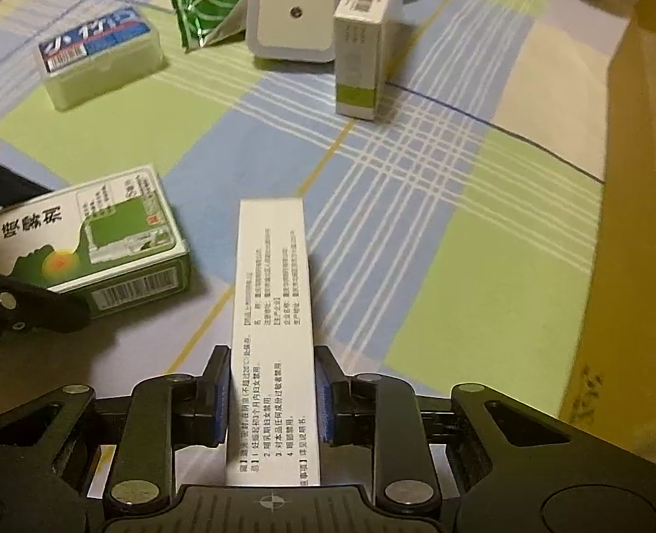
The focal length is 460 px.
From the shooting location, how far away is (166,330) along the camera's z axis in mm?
197

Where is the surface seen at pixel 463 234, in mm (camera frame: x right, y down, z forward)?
(69, -16, 233)

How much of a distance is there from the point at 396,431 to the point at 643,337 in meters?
0.121

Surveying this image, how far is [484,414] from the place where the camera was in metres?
0.082

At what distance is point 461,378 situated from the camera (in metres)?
0.198

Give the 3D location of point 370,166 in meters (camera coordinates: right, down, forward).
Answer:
(0.024, -0.054, 0.250)

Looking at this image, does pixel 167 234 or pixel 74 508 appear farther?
pixel 167 234

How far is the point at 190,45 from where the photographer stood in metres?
0.292

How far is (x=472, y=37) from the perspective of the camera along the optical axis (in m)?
0.322

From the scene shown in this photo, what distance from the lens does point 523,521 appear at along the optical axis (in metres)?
0.053

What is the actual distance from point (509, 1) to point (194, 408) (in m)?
0.429

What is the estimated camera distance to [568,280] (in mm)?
225

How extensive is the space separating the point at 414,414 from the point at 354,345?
0.119 meters

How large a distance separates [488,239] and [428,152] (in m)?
0.062

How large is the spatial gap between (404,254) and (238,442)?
0.137 m

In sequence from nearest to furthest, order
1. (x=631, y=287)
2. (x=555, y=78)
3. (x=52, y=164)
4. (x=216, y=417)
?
(x=216, y=417)
(x=631, y=287)
(x=52, y=164)
(x=555, y=78)

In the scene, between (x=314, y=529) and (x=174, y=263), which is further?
(x=174, y=263)

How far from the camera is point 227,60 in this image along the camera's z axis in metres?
0.289

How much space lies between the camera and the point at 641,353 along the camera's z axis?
138mm

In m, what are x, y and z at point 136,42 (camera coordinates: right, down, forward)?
(-0.119, -0.143, 0.257)

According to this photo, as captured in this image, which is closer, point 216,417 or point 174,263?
point 216,417

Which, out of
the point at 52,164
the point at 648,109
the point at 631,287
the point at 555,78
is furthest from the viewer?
the point at 555,78

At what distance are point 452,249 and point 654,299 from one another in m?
0.106
